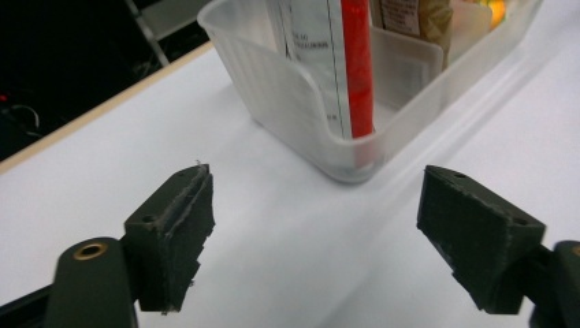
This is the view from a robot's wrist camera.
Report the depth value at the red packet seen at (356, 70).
approx. 0.131 metres
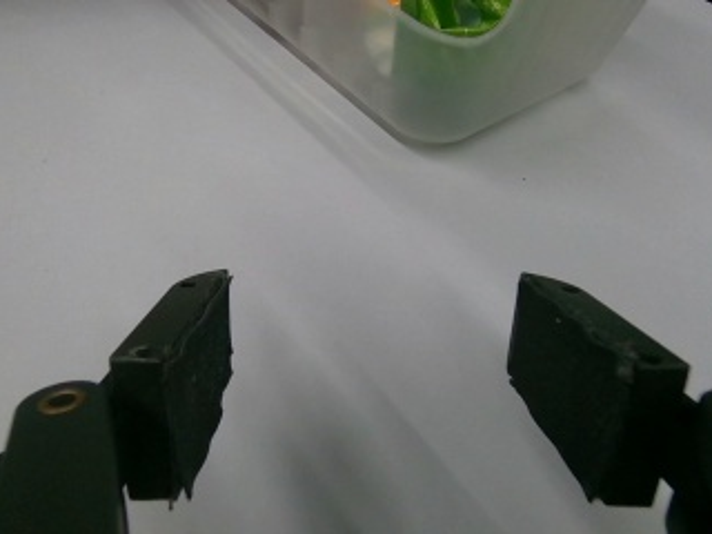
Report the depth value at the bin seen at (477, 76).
approx. 0.170 metres
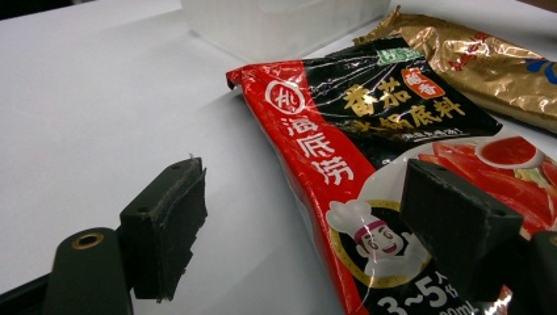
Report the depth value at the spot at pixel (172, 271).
approx. 0.072 metres
